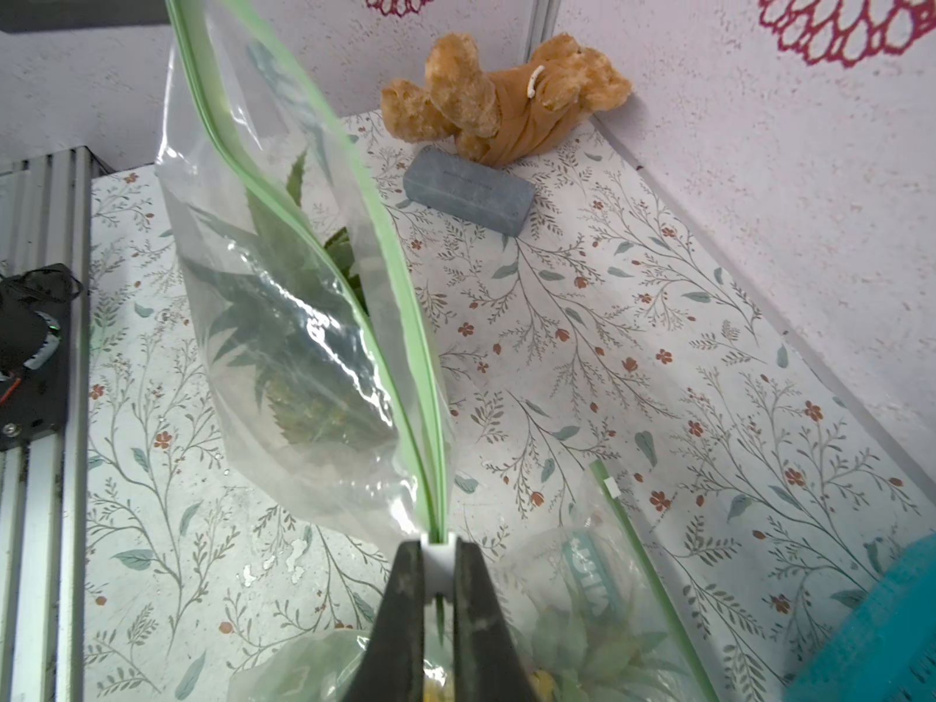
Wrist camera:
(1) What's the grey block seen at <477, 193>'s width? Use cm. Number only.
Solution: 7.1
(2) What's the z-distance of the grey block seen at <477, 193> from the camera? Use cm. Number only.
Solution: 48.8
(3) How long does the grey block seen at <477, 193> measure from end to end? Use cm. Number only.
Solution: 16.2
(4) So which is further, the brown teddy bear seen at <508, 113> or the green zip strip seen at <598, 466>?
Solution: brown teddy bear
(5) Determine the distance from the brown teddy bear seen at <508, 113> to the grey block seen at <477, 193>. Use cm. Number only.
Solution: 9.3
